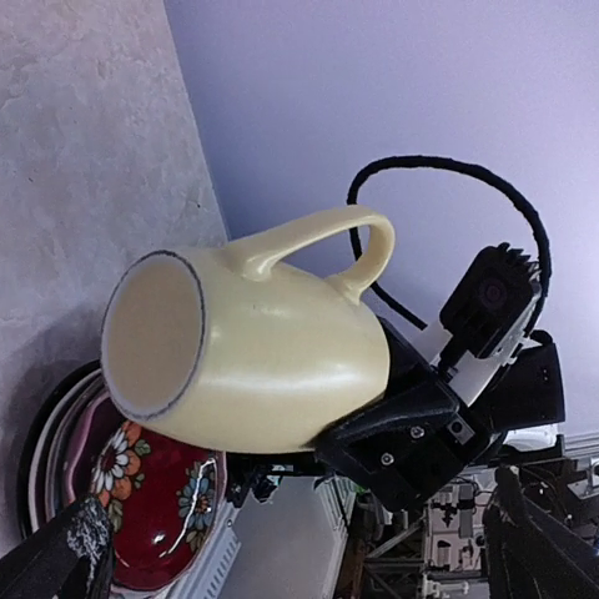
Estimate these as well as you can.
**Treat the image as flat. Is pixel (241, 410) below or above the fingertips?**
above

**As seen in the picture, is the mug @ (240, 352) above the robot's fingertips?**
yes

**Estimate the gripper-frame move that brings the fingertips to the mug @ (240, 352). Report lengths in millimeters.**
16 mm left, then 13 mm up, then 52 mm forward

